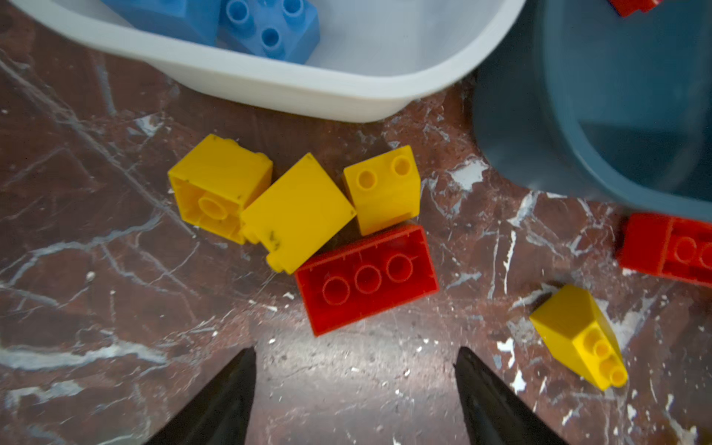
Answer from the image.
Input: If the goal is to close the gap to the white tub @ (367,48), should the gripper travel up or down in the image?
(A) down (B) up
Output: (B) up
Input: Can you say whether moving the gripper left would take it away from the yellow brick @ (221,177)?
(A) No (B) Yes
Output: (A) No
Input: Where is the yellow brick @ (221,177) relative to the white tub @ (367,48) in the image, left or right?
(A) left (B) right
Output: (A) left
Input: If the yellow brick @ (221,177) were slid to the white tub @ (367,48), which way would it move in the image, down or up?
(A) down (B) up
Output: (B) up
